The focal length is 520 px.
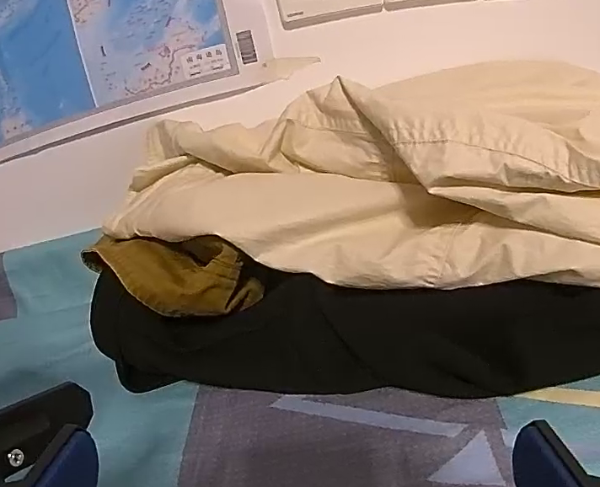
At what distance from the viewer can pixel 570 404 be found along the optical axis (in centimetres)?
25.1

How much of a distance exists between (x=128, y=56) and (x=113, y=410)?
298 mm

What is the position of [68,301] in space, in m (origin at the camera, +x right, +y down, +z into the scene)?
(-0.220, 0.051, 0.461)

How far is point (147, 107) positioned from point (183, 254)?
0.615ft

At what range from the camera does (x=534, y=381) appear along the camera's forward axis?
0.26 metres

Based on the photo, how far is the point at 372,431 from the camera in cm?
26.1

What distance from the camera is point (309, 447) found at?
0.850 ft

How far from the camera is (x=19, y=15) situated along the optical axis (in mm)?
399

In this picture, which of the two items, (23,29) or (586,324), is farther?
(23,29)

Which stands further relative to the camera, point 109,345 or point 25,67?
point 25,67

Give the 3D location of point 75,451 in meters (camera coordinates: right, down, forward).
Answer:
(-0.047, 0.042, 0.095)

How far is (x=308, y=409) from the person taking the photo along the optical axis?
0.28 meters

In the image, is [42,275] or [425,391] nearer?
[425,391]

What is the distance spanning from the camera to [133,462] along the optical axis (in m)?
0.27

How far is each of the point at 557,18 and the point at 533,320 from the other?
0.30 metres

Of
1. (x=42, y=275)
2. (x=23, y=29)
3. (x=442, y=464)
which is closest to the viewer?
(x=442, y=464)

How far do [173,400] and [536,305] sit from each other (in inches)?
8.89

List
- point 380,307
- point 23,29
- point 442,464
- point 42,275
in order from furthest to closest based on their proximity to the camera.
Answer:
point 42,275 → point 23,29 → point 380,307 → point 442,464

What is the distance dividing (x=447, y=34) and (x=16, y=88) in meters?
0.40

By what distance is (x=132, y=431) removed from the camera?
290 mm

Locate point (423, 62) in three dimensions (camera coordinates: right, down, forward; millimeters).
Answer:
(106, -158, 426)

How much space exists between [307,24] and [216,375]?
29.0 centimetres

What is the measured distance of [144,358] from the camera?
304 mm
